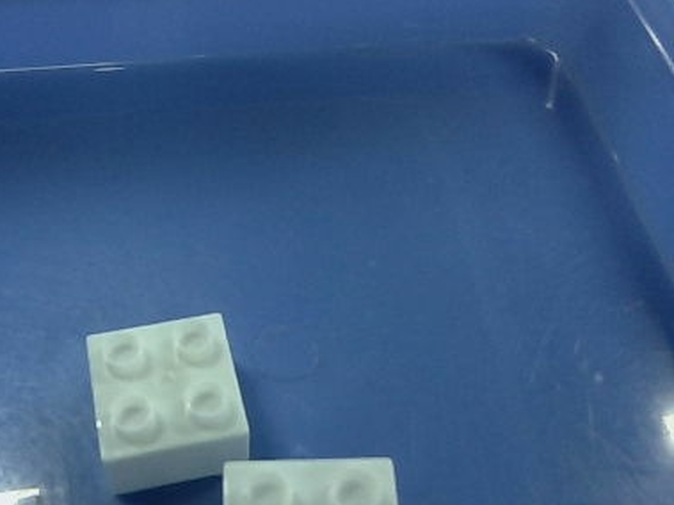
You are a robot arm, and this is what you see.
Operator: Farther one, the spot at pixel (623, 280) or the spot at pixel (276, 486)?
Robot: the spot at pixel (623, 280)
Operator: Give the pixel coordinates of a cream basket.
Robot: no cream basket visible
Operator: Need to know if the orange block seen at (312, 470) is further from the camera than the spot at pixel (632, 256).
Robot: not in view
Operator: Compare the spot at pixel (653, 438) with the loose white block seen at (168, 402): which one is closer to the camera?
Robot: the loose white block seen at (168, 402)
